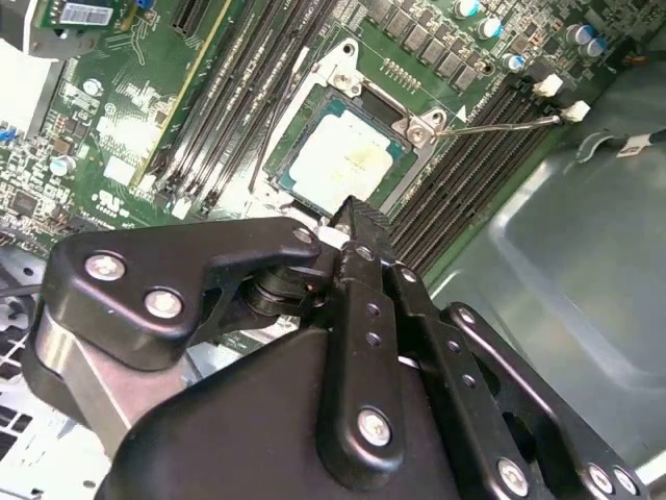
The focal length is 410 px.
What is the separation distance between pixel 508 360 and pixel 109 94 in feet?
0.69

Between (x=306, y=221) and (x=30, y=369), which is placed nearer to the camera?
(x=30, y=369)

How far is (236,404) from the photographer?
0.07m

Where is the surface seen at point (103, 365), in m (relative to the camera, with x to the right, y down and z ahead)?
(-0.037, 0.019, 0.067)

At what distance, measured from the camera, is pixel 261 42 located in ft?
0.63

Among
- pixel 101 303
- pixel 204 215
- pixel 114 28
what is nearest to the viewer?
pixel 101 303

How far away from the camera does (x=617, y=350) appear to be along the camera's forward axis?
143mm

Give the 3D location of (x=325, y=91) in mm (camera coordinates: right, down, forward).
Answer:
(-3, -77, 203)

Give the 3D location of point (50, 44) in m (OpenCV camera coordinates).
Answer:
(-0.098, -0.071, 0.142)

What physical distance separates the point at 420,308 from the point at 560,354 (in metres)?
0.08

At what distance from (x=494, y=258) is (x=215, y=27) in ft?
0.57

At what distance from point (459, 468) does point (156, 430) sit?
0.167 feet

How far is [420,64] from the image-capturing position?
20.0 centimetres

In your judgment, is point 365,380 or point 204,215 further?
point 204,215

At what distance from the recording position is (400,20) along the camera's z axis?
187 mm

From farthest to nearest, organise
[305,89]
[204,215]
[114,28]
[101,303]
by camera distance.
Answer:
[204,215] > [305,89] > [114,28] > [101,303]

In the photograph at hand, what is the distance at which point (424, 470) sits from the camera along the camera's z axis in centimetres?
7.0

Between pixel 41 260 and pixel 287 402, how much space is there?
25.1cm

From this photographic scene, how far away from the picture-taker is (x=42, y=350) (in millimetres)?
74

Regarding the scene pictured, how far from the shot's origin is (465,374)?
90mm

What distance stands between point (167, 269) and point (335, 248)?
66mm

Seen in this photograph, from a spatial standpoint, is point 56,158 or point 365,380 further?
point 56,158

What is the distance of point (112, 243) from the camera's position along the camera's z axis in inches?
3.04
